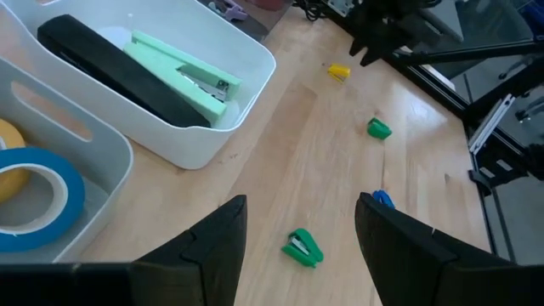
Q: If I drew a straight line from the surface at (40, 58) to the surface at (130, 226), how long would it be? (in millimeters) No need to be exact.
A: 146 mm
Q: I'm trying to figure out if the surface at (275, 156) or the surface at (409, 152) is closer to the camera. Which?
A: the surface at (275, 156)
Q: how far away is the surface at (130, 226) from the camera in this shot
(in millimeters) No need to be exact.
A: 219 mm
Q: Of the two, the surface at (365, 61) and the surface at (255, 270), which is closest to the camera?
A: the surface at (255, 270)
